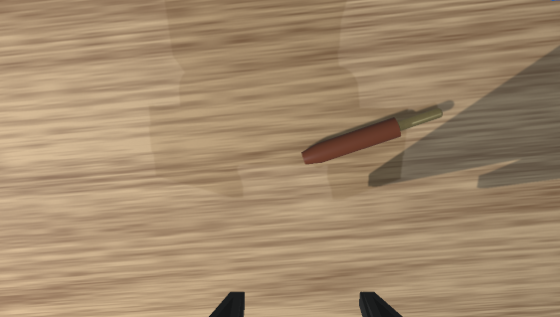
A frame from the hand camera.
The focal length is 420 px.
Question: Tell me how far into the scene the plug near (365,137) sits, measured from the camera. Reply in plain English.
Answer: Relative to the camera, the plug near (365,137) sits at a depth of 16.7 cm.

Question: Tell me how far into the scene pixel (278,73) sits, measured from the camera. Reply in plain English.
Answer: Relative to the camera, pixel (278,73) sits at a depth of 16.7 cm.

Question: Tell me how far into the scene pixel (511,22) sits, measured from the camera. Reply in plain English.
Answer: Relative to the camera, pixel (511,22) sits at a depth of 16.0 cm.

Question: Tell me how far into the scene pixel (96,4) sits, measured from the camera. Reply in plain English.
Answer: Relative to the camera, pixel (96,4) sits at a depth of 15.7 cm.

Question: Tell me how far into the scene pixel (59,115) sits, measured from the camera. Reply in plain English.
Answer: Relative to the camera, pixel (59,115) sits at a depth of 17.3 cm.

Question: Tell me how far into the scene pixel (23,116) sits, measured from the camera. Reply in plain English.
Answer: Relative to the camera, pixel (23,116) sits at a depth of 17.3 cm.

